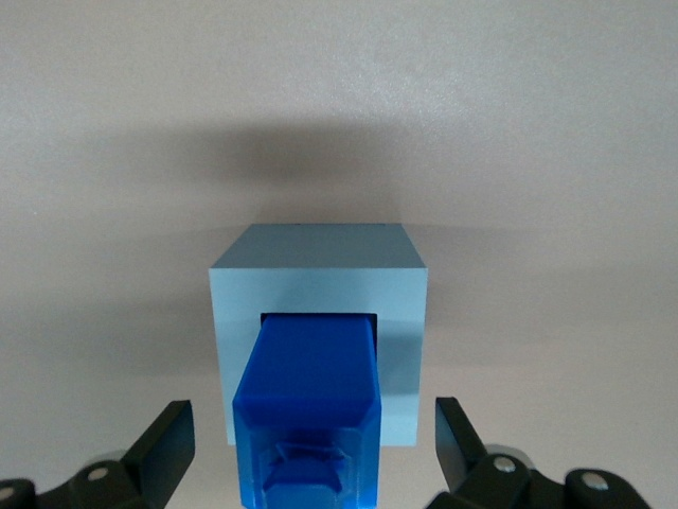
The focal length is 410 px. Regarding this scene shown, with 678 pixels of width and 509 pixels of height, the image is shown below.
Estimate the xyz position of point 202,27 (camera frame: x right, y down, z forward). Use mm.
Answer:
(-73, -119, 211)

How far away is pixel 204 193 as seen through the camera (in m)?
0.238

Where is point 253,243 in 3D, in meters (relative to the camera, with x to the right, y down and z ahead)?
(-0.045, -0.006, 0.204)

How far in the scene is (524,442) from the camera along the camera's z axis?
29.2cm

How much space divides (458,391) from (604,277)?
11.9cm

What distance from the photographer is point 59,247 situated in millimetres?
248

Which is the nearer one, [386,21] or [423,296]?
[423,296]

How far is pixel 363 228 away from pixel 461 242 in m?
0.062

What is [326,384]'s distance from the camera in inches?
5.10

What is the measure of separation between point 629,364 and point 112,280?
34.3cm

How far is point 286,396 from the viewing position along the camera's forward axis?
0.407ft

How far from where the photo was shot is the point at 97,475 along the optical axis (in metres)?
0.096

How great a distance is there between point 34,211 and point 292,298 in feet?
0.599

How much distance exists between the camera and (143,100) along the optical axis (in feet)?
0.729

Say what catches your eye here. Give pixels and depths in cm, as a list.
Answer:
- plain tabletop (339,95): 22.2 cm

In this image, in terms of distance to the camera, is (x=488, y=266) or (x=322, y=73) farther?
(x=488, y=266)

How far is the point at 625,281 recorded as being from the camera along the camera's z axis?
0.834 feet

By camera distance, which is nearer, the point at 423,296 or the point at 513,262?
the point at 423,296
